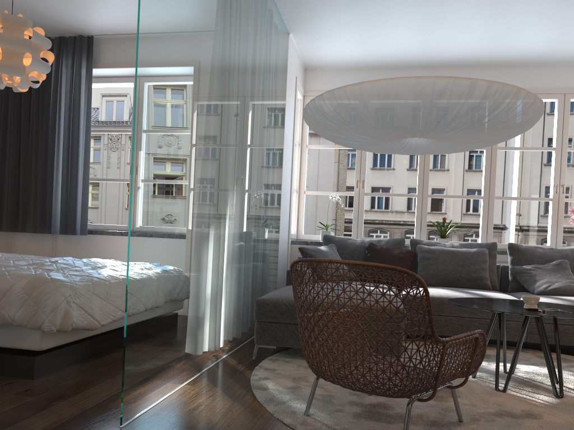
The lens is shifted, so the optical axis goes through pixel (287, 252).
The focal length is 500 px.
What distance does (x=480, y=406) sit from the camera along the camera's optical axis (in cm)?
244

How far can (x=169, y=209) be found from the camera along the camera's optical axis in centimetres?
232

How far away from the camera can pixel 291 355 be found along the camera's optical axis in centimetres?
338

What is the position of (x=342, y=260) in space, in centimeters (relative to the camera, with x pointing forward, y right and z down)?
(189, 21, 3)

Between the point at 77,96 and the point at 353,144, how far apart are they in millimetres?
3193

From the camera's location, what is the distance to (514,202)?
26.4 metres

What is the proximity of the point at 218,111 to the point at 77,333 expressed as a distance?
1.53 metres

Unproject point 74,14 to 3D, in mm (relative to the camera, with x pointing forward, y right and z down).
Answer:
(4577, -1959, -2195)

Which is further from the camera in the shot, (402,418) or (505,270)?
(505,270)

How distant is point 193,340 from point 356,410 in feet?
3.17

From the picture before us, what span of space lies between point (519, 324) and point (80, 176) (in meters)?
4.28

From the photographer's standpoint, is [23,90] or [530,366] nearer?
[530,366]

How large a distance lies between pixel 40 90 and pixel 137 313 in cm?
406

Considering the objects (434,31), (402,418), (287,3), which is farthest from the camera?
(434,31)

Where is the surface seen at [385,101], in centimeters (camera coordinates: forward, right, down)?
(261, 52, -79)

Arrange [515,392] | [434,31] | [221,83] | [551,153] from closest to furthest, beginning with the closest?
[515,392]
[221,83]
[434,31]
[551,153]

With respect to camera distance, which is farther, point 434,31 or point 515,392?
point 434,31

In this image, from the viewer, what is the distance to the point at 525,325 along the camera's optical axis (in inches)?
108

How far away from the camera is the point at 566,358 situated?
375 centimetres

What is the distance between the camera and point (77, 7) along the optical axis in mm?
4430

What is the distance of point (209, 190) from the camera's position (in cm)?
284

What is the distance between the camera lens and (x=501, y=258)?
5.00 m

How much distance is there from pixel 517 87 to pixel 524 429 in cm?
168
